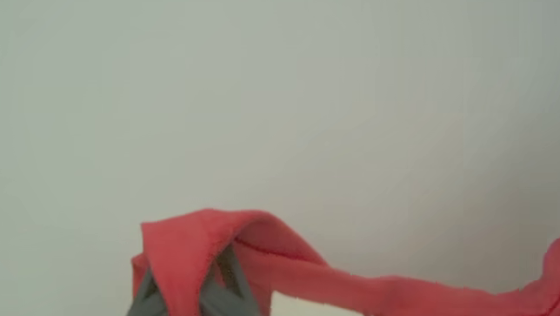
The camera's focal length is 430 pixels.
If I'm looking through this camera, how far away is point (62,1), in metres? 0.257 metres.
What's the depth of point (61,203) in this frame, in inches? 9.4 inches.
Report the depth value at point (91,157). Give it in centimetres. 25.6 centimetres.
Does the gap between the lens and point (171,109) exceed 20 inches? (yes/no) No.
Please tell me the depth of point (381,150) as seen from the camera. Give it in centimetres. 39.3 centimetres.
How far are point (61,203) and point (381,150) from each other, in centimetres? 26.9 centimetres.
